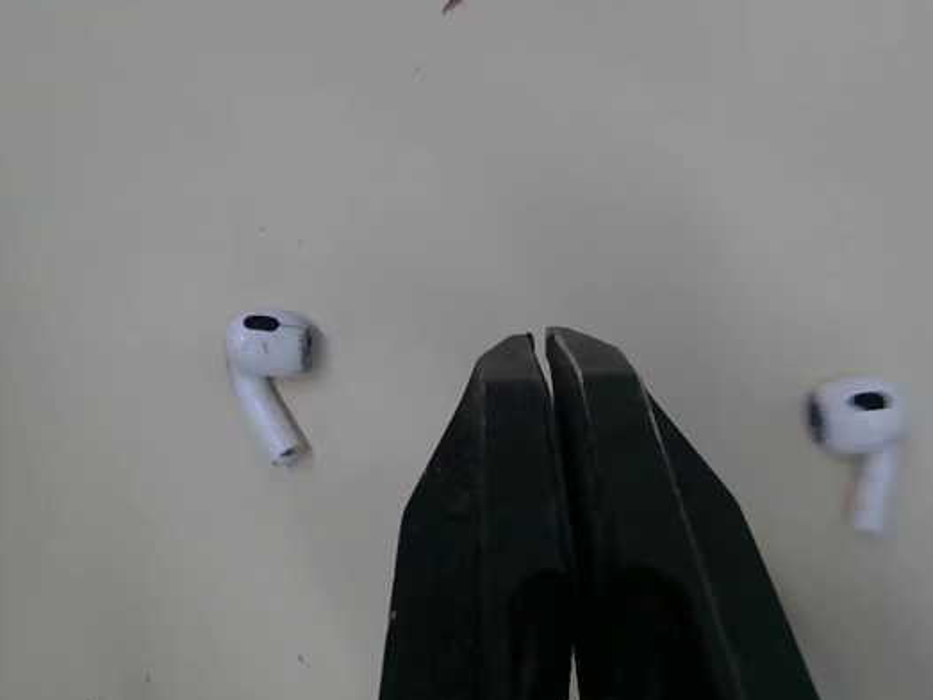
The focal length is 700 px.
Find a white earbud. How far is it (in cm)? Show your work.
Location: (266, 340)
Endpoints: (268, 309), (268, 454)
Apparent size = 454 - 309 = 145 px
Real size ≈ 3.2 cm
Depth = focal length · real size / apparent size = 700 · 3.2 / 145 = 15.4 cm
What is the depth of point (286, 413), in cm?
15.4
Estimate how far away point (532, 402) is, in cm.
7.4
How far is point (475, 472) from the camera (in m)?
0.07
